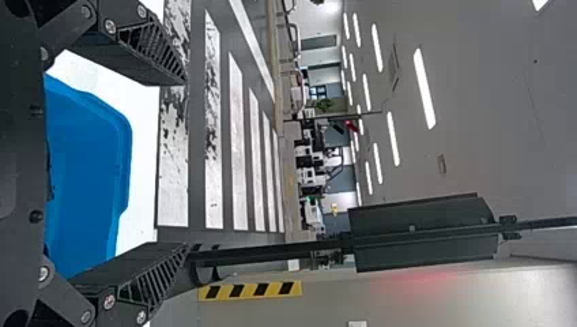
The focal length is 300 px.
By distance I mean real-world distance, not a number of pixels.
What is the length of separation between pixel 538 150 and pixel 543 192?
1.103ft

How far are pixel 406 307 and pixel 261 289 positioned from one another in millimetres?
1047

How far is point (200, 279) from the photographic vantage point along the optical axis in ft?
7.577

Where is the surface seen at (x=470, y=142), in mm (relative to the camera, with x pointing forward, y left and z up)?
(3344, -2022, 227)

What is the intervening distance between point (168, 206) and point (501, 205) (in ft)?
9.725

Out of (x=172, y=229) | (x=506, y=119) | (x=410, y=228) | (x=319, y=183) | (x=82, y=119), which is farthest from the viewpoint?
(x=319, y=183)

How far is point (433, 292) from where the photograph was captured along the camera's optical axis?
206.1cm

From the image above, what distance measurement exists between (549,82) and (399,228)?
5.767ft

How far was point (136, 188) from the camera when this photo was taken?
509 mm

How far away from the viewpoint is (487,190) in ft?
10.015

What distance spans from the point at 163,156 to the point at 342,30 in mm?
8602

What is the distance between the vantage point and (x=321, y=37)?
9.247 m

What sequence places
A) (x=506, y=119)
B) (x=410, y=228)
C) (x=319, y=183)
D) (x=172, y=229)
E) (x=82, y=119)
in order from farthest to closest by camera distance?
(x=319, y=183)
(x=506, y=119)
(x=172, y=229)
(x=410, y=228)
(x=82, y=119)

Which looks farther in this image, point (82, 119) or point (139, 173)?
point (139, 173)

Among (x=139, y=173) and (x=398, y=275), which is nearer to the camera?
(x=139, y=173)

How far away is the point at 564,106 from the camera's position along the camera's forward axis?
2067mm

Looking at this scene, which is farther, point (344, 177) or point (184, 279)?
point (344, 177)

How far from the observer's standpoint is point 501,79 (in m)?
2.680

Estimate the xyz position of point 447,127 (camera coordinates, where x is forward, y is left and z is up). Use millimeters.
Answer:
(3889, -2042, 462)

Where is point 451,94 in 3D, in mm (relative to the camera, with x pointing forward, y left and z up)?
(3679, -1985, 848)

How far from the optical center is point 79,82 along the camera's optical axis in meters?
0.411

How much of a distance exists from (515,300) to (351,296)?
1.095 metres

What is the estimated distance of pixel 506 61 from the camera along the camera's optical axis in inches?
102.17
